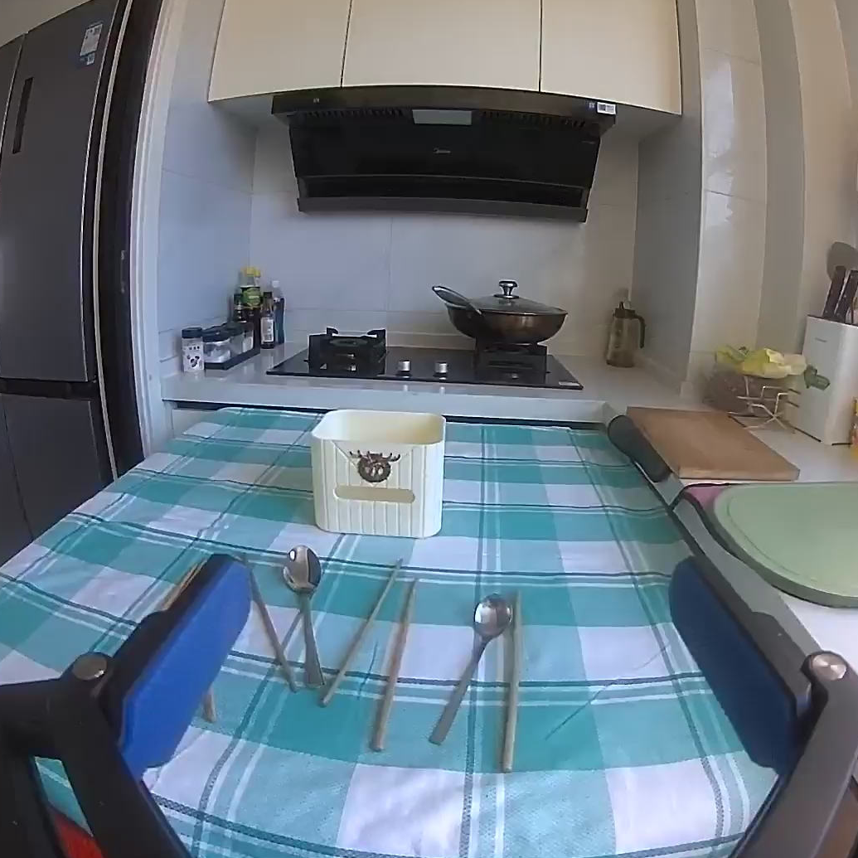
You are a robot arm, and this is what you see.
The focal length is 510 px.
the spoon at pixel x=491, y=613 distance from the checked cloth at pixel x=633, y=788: 22.1 cm
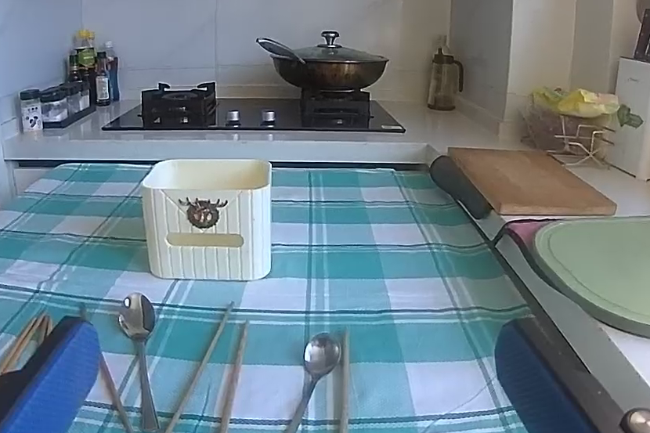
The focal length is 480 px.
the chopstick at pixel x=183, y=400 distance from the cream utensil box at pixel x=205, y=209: 24.2 cm
